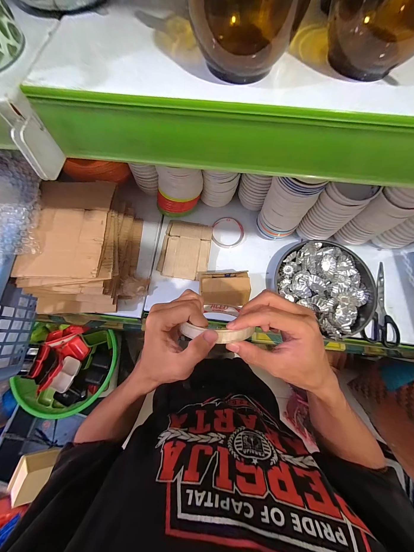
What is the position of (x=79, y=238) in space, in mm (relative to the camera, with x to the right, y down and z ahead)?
(-224, -65, 344)

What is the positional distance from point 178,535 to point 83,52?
38.2cm

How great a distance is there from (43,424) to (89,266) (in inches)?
40.42

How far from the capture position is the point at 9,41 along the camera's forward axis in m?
0.127

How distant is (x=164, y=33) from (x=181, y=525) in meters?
0.400

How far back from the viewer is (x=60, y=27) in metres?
0.148

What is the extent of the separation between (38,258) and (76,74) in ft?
1.000

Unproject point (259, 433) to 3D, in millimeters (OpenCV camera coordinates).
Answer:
(76, 229, 284)

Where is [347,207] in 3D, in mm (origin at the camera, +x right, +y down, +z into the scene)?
(251, -123, 349)

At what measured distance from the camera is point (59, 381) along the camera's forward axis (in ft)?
2.070

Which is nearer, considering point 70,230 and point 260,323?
point 260,323

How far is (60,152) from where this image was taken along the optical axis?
0.521 ft

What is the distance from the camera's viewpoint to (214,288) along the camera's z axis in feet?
1.273

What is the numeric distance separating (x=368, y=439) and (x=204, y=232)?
45.0cm

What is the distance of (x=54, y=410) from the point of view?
62.3 centimetres

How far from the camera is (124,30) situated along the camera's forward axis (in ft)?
0.482

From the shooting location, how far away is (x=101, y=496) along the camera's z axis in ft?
0.661

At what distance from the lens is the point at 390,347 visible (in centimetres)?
41.8

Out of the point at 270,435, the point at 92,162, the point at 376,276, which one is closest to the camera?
the point at 270,435

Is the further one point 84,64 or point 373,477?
point 373,477

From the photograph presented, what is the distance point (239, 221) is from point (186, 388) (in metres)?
0.427

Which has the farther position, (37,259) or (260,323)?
(37,259)

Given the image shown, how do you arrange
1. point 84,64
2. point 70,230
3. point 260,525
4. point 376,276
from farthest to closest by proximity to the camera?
point 376,276
point 70,230
point 260,525
point 84,64
